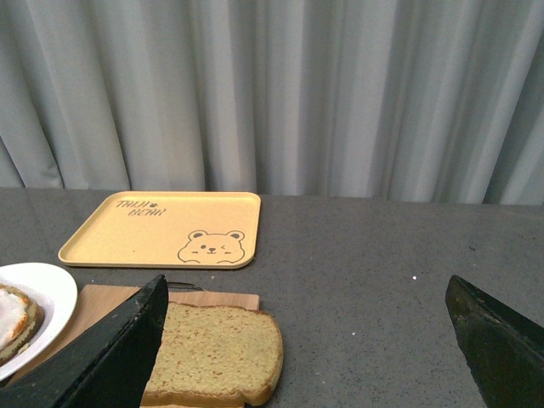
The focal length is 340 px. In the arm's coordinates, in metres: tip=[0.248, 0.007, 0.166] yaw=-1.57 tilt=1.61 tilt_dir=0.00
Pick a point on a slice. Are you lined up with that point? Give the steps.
Slice: pixel (219, 357)
Spot straight below the gripper: below the image
Error right in the image ≈ -0.069 m
Error up in the image ≈ 0.158 m
Image right, in the arm's axes = (cos(yaw), sin(yaw)) = (cos(-1.57), sin(-1.57)) = (0.001, -1.000)
Image up, in the arm's axes = (-sin(yaw), cos(yaw)) = (1.000, 0.001)
Move = error right * image right + error up * image up = -0.069 * (0.001, -1.000) + 0.158 * (1.000, 0.001) = (0.158, 0.069) m
Goal = tip + move = (0.248, 0.007) + (0.158, 0.069) = (0.406, 0.076) m
Length of the move = sqrt(0.158^2 + 0.069^2) = 0.172 m
Lined up (within 0.02 m)? 0.172 >= 0.02, so no
